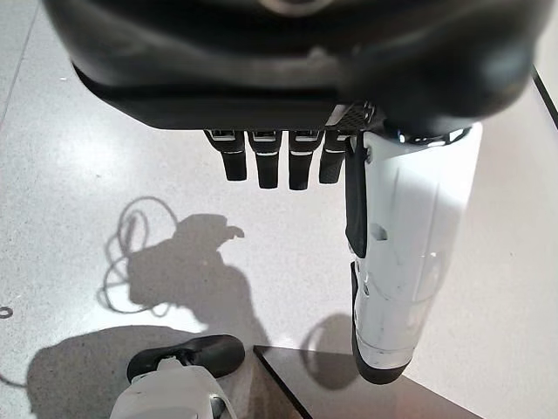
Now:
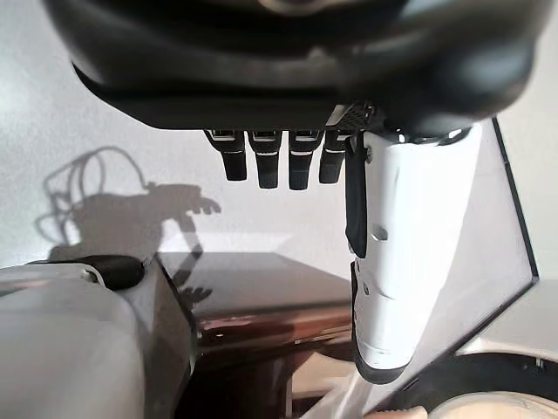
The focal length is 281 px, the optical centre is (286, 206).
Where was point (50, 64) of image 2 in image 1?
[189, 154]
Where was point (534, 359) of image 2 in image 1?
out of view
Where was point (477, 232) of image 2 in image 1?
out of view
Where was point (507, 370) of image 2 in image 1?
out of view
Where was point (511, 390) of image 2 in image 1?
out of view
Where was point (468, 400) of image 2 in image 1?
out of view
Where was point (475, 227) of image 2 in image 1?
out of view
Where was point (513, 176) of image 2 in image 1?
out of view
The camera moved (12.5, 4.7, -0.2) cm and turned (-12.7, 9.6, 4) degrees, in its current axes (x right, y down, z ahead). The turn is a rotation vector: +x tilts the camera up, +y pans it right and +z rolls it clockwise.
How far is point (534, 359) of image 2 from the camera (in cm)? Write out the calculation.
Match in image 1: out of view, so can't triangulate
Depth ≈ 47.8 cm
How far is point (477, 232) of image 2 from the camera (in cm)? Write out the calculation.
Match in image 1: out of view, so can't triangulate
Depth ≈ 122.8 cm
